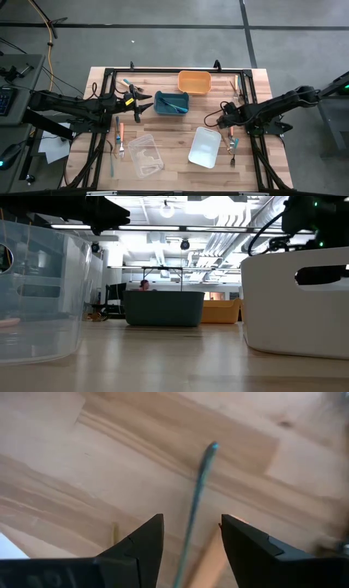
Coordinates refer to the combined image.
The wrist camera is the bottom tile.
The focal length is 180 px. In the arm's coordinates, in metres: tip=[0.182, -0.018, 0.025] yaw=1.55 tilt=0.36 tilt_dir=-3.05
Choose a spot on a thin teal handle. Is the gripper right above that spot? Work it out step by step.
Thin teal handle: pixel (198, 492)
Where the gripper would land: (192, 511)
Gap right in the picture ≈ 0.006 m
Gap up in the picture ≈ 0.015 m
Picture right, in the arm's axes = (cos(yaw), sin(yaw)) = (cos(1.55), sin(1.55)) = (0.021, 1.000)
Picture up, in the arm's axes = (-sin(yaw), cos(yaw)) = (-1.000, 0.021)
Move = gap right * picture right + gap up * picture up = 0.006 * (0.021, 1.000) + 0.015 * (-1.000, 0.021) = (-0.015, 0.006) m
Goal = tip + move = (0.182, -0.018) + (-0.015, 0.006) = (0.167, -0.012) m
Length of the move = sqrt((-0.015)^2 + 0.006^2) = 0.016 m
Lined up (within 0.02 m)? 0.016 < 0.02, so yes
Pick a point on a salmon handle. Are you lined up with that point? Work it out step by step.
Salmon handle: pixel (210, 554)
Where the gripper would land: (192, 511)
Gap right in the picture ≈ 0.016 m
Gap up in the picture ≈ -0.038 m
Picture right, in the arm's axes = (cos(yaw), sin(yaw)) = (cos(1.55), sin(1.55)) = (0.021, 1.000)
Picture up, in the arm's axes = (-sin(yaw), cos(yaw)) = (-1.000, 0.021)
Move = gap right * picture right + gap up * picture up = 0.016 * (0.021, 1.000) + (-0.038) * (-1.000, 0.021) = (0.038, 0.015) m
Goal = tip + move = (0.182, -0.018) + (0.038, 0.015) = (0.220, -0.003) m
Length of the move = sqrt(0.038^2 + 0.015^2) = 0.041 m
Lined up (within 0.02 m)? 0.041 >= 0.02, so no
